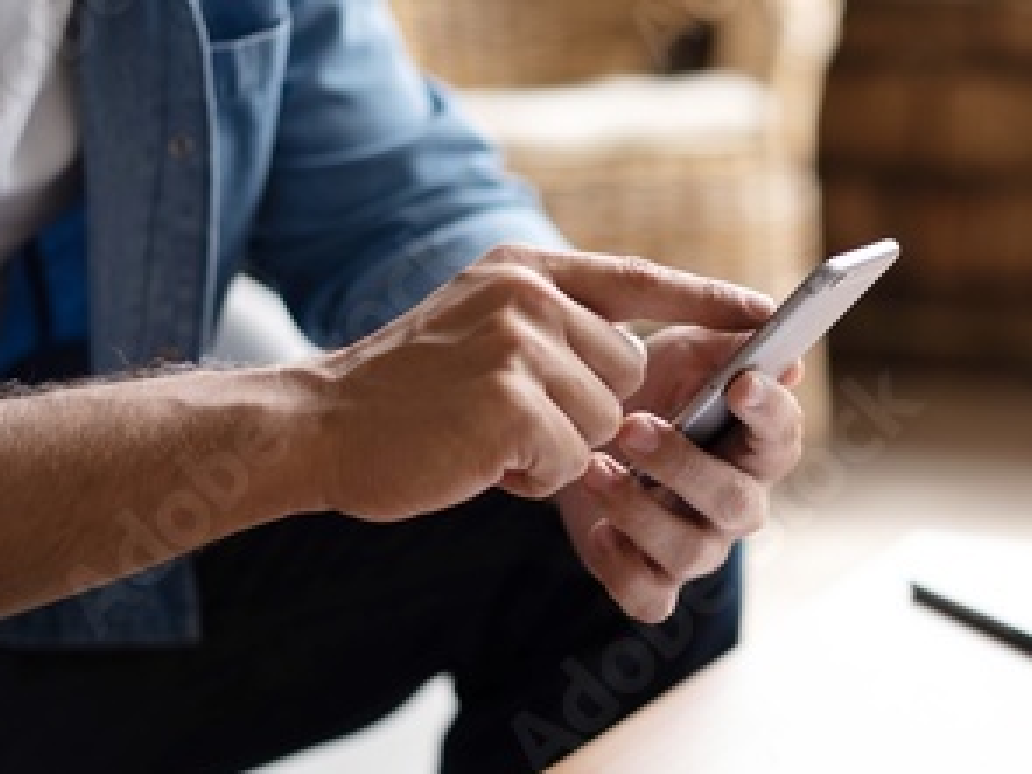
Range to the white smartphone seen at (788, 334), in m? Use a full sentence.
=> Looking through the camera, the white smartphone seen at (788, 334) is about 1.443 m away.
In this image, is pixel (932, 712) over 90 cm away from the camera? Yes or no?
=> Yes.
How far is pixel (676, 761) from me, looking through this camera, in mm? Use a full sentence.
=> From where the picture was taken, pixel (676, 761) is about 1495 mm away.
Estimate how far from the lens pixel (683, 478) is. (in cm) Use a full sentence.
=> The camera sees pixel (683, 478) at a depth of 149.0 cm.
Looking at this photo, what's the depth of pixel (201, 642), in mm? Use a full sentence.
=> Seen from the camera, pixel (201, 642) lies at a depth of 1707 mm.
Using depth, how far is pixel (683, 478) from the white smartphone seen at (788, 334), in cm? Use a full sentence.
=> In the real scene, pixel (683, 478) and the white smartphone seen at (788, 334) are separated by 8.0 cm, point to point.
